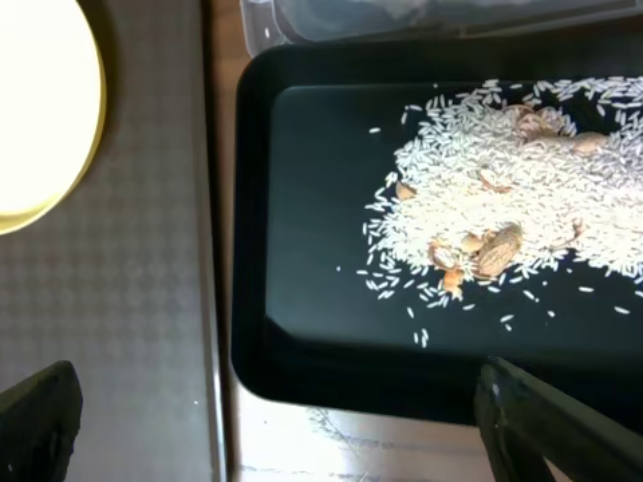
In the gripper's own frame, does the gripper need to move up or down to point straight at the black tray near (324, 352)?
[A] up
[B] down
[B]
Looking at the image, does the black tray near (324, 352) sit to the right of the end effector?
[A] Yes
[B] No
[A]
